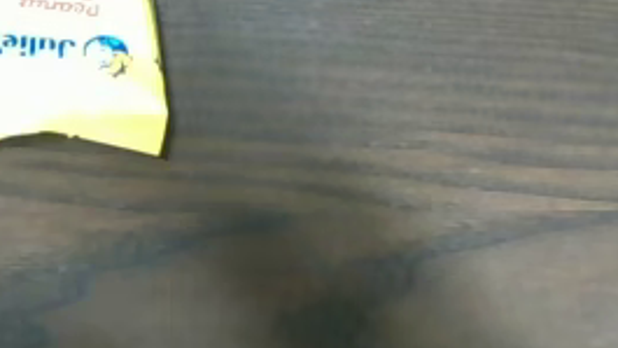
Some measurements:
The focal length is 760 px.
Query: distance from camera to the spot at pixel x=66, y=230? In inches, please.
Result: 8.2 inches
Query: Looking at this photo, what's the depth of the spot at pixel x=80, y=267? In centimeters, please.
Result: 20.4 centimeters
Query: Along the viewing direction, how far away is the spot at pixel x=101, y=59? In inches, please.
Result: 8.4 inches
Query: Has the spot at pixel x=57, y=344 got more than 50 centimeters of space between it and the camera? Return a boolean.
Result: false
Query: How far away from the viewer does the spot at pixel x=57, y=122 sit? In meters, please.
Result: 0.207 meters
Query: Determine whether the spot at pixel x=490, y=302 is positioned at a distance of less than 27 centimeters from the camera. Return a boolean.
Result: true
